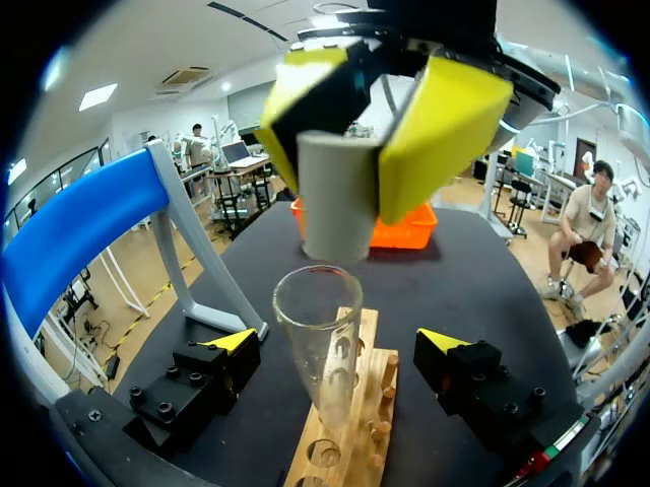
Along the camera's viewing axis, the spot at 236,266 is 0.41 meters out.
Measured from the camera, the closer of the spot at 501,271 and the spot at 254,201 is the spot at 501,271.
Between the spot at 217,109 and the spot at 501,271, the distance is 6.72 meters.
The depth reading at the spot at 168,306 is 1.33 meters.
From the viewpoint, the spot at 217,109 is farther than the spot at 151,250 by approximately 2.15 meters.
